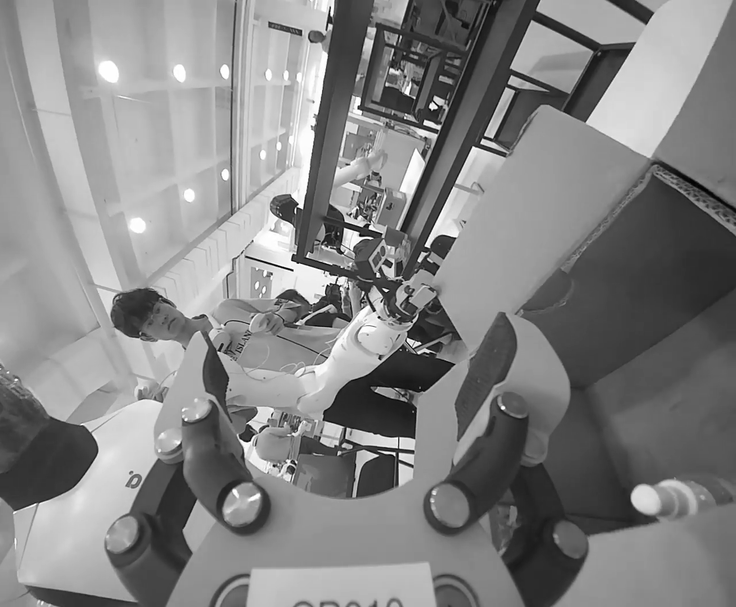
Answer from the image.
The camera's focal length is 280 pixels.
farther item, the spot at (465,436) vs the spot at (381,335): The spot at (381,335).
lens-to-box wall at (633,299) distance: 22.7 cm.
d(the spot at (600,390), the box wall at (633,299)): 14.0 cm.
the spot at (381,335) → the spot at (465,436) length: 48.4 cm.
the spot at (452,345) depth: 175.0 cm.
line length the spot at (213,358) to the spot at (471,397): 9.2 cm.
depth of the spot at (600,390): 31.0 cm.
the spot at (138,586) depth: 5.6 cm.
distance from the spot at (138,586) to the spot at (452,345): 181.9 cm.
